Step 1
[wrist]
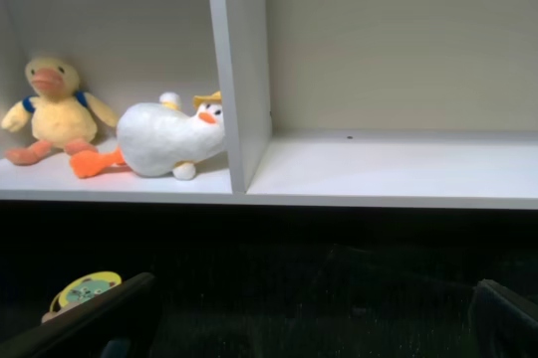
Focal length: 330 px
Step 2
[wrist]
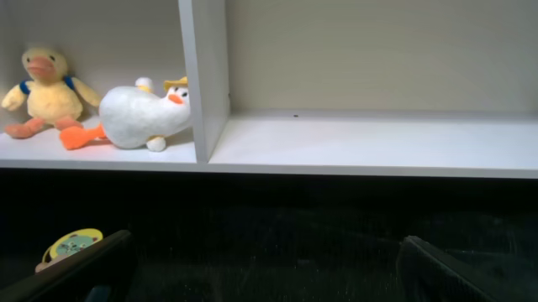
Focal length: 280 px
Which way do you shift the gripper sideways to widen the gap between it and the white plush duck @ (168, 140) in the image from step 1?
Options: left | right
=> right
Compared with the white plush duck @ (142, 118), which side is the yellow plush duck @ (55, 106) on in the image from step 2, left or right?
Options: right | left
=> left
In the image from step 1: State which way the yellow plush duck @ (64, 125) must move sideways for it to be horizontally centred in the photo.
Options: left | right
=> right
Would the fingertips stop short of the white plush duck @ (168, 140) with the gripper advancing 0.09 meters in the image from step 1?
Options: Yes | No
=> Yes
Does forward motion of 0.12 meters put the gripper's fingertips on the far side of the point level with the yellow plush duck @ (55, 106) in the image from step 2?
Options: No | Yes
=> No
